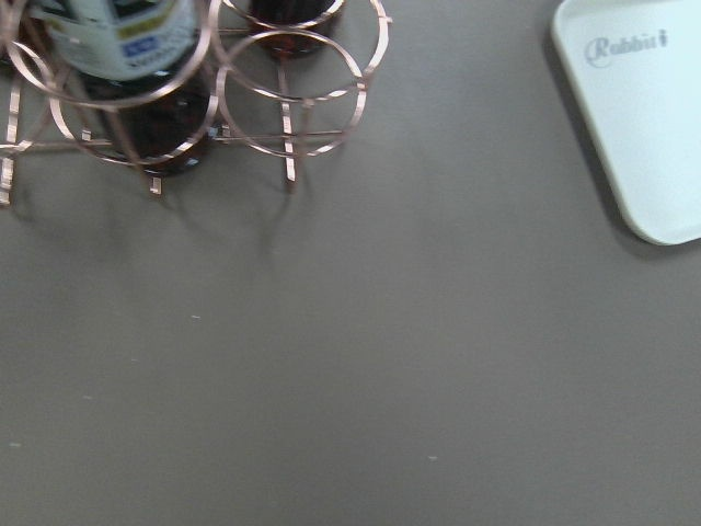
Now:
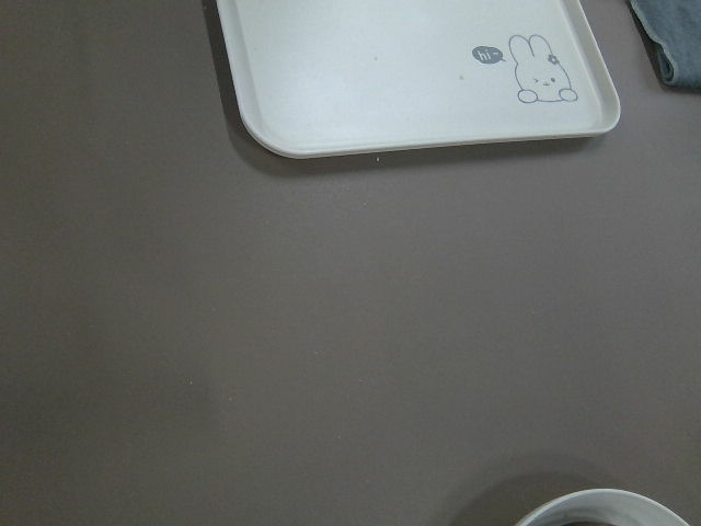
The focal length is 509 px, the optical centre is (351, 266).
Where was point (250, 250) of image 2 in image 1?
[672, 325]
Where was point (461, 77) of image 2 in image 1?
out of view
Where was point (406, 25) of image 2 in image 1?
out of view
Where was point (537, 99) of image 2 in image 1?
out of view
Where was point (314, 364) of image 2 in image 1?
out of view
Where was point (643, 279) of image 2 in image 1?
out of view
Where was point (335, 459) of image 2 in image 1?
out of view
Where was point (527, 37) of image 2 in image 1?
out of view
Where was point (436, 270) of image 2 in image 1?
out of view
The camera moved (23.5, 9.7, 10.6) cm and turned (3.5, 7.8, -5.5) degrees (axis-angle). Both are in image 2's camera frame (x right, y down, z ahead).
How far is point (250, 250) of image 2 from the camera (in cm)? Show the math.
In image 1: (672, 325)
Lens distortion: small
Corrected for the turn = (672, 325) rotated by (-3.5, -7.8, 5.5) degrees = (577, 377)
Parallax in x = 577 - 250 = 327 px
Pixels from centre = 577 - 351 = 226 px
Depth = (focal length * move right - pixels from centre * move ahead) / parallax = (509 * 23.5 - 226 * 10.6) / 327 = (11961.5 - 2395.6) / 327 = 9565.9 / 327 = 29.3 cm
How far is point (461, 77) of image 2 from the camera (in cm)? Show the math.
In image 1: out of view, so can't triangulate
Depth ~ 38.1 cm
